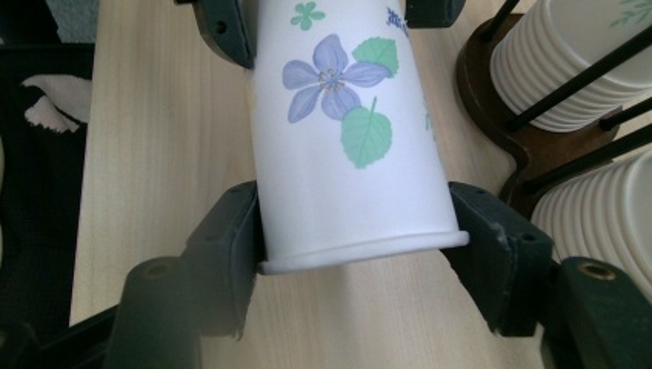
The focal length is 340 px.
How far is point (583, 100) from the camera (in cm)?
16.8
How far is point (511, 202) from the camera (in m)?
0.180
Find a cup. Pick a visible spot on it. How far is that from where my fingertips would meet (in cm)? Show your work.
Where the fingertips would meet: at (351, 203), depth ≈ 11.2 cm
Cup: at (355, 203), depth ≈ 6.0 cm
Ahead = object depth - fingertip depth = 6.0 - 11.2 = -5.2 cm
Right of the fingertips ≈ -0.3 cm
Down from the fingertips ≈ -0.3 cm
Straight-line distance = √(ahead² + right² + down²) = √((-5.2)² + (-0.3)² + (-0.3)²) = 5.2 cm
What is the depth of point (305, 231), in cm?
6.2
